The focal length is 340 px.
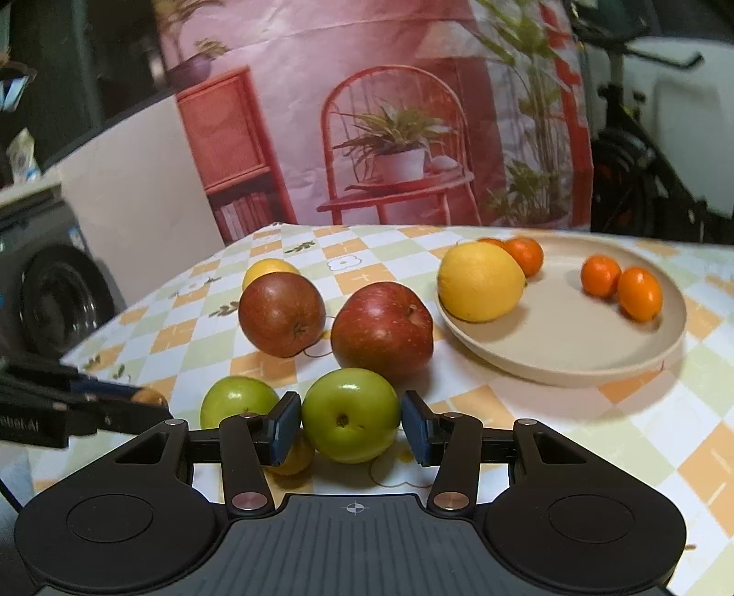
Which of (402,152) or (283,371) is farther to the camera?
(402,152)

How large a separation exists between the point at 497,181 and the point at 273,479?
103.0 cm

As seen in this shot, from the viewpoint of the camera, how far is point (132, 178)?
1.00m

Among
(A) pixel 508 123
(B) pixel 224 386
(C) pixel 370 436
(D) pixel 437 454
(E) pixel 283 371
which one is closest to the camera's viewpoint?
(D) pixel 437 454

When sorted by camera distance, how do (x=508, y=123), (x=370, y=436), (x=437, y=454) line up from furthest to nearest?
(x=508, y=123)
(x=370, y=436)
(x=437, y=454)

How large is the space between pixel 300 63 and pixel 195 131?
32.3 centimetres

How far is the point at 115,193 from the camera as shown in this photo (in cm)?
100.6

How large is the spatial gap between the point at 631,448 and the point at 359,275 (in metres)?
0.30

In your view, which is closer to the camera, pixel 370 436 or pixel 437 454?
pixel 437 454

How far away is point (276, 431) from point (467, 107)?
1006 mm

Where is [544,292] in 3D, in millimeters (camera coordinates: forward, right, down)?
(246, 157, -22)

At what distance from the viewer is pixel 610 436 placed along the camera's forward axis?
131mm

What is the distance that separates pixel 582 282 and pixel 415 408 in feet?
0.67

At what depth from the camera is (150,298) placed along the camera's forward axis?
48.8 cm

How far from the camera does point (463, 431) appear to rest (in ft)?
0.29

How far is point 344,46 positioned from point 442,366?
2.858 ft

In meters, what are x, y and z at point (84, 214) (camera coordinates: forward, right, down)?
(1.000, -1.053, -0.416)

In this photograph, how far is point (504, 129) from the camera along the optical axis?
83.7 cm

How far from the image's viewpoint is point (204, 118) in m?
0.71

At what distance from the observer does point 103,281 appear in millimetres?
1073

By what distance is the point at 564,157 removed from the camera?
2.905 feet

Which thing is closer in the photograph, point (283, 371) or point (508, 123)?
point (283, 371)

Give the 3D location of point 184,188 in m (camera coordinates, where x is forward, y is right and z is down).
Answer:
(1.064, -0.597, -0.472)
